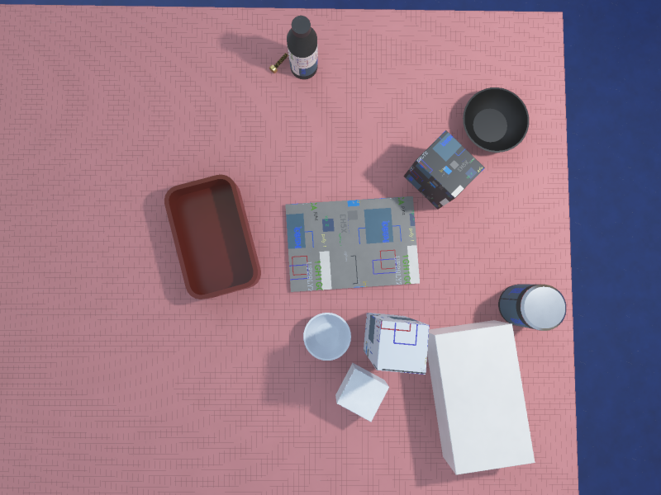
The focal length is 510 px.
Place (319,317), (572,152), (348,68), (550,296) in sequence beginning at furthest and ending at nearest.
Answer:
(572,152), (348,68), (319,317), (550,296)

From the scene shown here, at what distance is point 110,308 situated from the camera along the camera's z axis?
0.898 metres

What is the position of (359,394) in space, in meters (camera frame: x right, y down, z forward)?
(0.048, 0.243, 0.833)

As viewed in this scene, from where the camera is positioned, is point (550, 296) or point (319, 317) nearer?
point (550, 296)

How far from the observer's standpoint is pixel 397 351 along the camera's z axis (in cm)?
69.4

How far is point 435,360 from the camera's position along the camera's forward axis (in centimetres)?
83.7

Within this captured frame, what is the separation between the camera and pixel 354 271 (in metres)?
0.903

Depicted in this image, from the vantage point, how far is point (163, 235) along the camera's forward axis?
910 millimetres

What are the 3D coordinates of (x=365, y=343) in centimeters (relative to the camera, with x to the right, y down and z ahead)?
(6.1, 16.6, 87.5)

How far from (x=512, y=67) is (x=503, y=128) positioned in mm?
120

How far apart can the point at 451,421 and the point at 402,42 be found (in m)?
0.678

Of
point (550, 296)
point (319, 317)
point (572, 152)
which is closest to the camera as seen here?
point (550, 296)

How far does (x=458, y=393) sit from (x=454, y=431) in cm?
5.9

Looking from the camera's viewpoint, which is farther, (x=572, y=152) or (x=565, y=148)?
(x=572, y=152)

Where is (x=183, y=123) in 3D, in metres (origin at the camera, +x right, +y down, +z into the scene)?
(-0.268, -0.227, 0.926)

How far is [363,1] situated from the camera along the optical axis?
1.757 m

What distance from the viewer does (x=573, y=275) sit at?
170.1 centimetres

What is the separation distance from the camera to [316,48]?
844mm

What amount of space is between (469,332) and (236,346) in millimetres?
401

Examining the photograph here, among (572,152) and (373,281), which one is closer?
(373,281)

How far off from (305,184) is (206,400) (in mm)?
423

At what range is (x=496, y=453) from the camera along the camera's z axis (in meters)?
0.808

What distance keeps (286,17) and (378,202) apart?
38.8 cm
